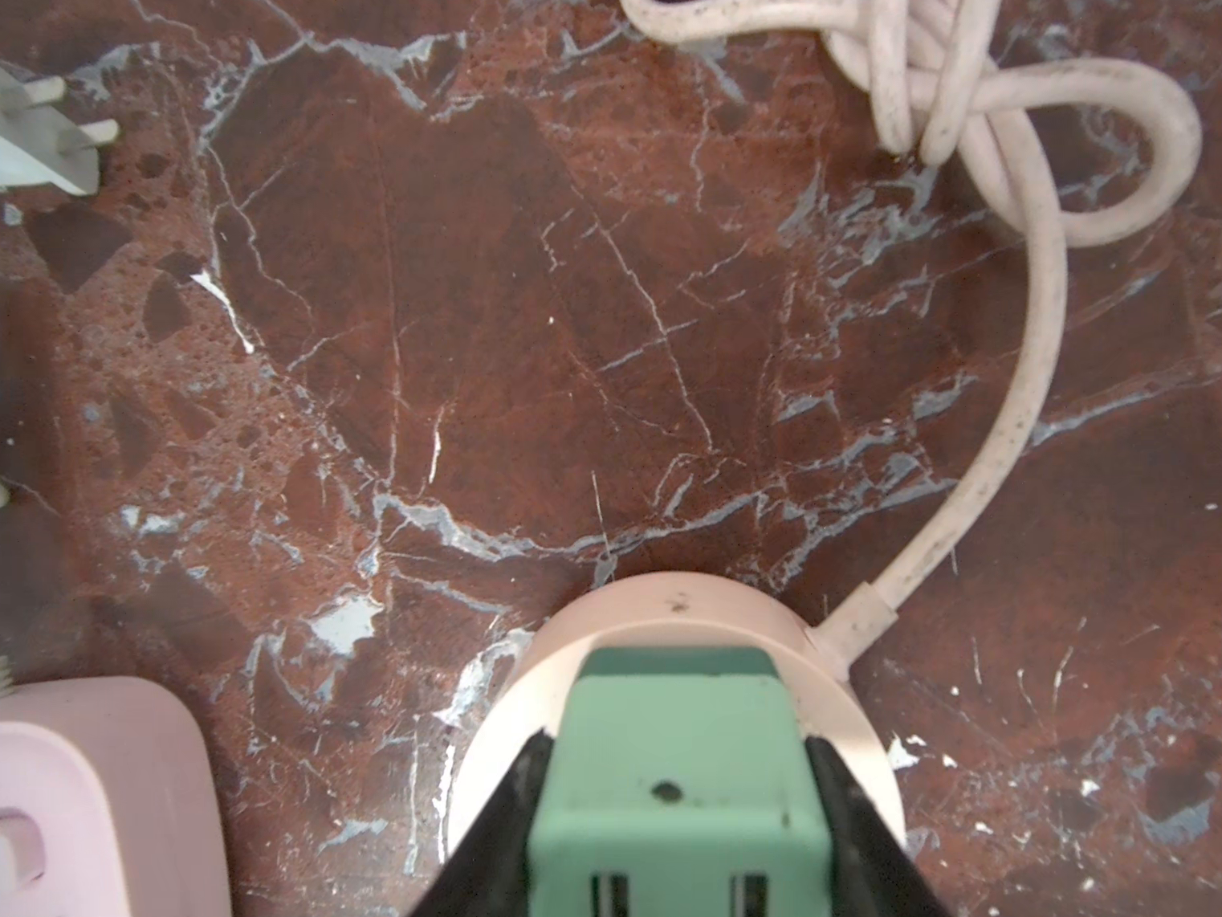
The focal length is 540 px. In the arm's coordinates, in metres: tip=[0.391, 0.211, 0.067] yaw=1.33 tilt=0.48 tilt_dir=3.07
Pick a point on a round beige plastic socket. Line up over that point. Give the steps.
Round beige plastic socket: at (678, 605)
Going straight down, the gripper lands at: (665, 761)
Offset right in the picture ≈ 0.001 m
Offset up in the picture ≈ 0.019 m
Picture right, in the arm's axes = (cos(yaw), sin(yaw)) = (cos(1.33), sin(1.33)) = (0.238, 0.971)
Picture up, in the arm's axes = (-sin(yaw), cos(yaw)) = (-0.971, 0.238)
Move = offset right * picture right + offset up * picture up = 0.001 * (0.238, 0.971) + 0.019 * (-0.971, 0.238) = (-0.018, 0.005) m
New position = tip + move = (0.391, 0.211) + (-0.018, 0.005) = (0.373, 0.216) m
Length of the move = sqrt((-0.018)^2 + 0.005^2) = 0.019 m
Lined up to begin with (within 0.02 m)? 0.019 < 0.02, so yes
